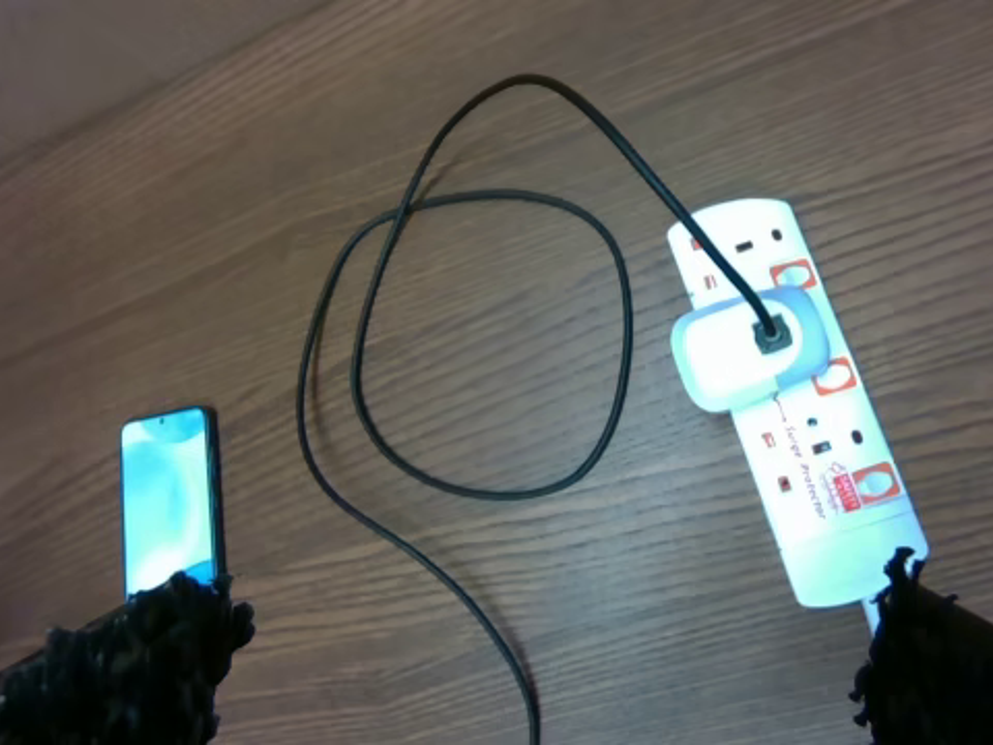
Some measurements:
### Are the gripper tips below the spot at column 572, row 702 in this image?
No

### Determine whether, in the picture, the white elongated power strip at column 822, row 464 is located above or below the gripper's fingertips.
Above

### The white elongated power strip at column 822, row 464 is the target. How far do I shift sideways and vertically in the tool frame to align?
Right: 12.6cm, down: 10.4cm

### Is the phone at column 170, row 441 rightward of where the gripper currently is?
No

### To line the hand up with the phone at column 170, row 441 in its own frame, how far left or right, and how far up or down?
Left: 26.2cm, down: 16.0cm

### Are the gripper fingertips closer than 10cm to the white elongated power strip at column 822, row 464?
No

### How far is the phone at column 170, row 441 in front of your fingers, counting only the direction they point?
About 31.5cm

